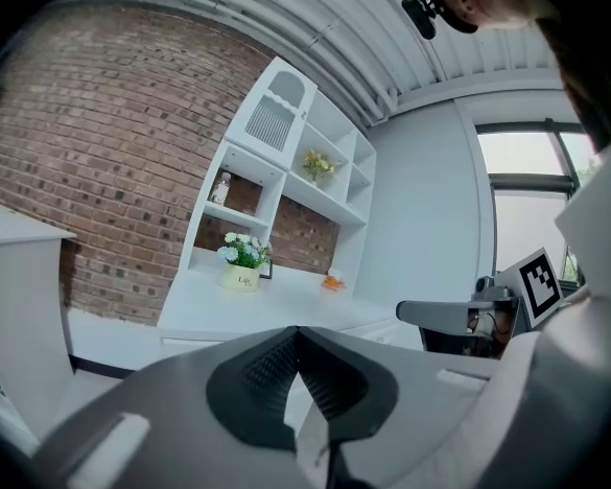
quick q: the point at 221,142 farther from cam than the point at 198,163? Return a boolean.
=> false
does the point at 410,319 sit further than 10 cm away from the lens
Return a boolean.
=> true
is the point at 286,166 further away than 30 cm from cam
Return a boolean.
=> true
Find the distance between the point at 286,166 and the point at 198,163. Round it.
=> about 48 cm
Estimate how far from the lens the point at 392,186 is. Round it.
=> about 128 cm
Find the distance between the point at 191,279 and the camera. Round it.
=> about 40 cm
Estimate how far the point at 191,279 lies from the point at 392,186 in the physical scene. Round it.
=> about 154 cm
